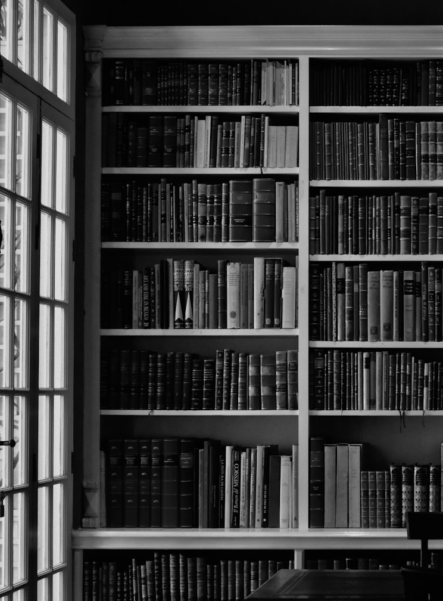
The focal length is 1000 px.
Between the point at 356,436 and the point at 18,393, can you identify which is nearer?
the point at 18,393

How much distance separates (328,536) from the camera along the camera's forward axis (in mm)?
3970

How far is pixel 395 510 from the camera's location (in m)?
4.14

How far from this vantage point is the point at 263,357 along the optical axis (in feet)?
13.9

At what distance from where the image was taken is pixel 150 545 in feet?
13.2

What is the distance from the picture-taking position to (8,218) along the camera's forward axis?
3.44 m

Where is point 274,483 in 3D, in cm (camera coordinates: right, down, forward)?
(22, 77, 418)

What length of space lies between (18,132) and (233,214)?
3.53 ft

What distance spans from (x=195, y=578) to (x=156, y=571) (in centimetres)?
16

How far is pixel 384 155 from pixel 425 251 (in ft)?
1.46

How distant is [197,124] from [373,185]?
79cm

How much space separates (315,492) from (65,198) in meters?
1.59

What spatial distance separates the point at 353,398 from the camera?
13.8ft

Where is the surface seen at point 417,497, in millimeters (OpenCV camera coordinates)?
(815, 820, 4147)

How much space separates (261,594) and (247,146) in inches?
87.3

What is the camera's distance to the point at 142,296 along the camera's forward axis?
4.27m

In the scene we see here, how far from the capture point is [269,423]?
4463mm

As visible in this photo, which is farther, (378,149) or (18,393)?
(378,149)

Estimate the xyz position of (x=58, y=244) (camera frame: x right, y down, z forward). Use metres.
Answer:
(-0.65, -0.22, 3.99)

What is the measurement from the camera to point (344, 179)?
14.1ft
